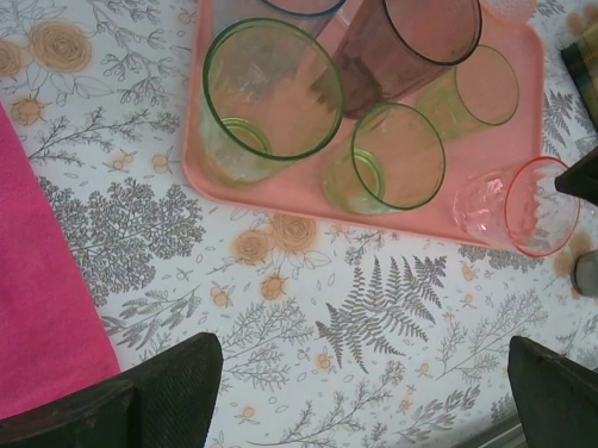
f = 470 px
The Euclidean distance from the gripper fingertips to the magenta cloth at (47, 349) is 0.269 m.
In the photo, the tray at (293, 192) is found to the left of the gripper.
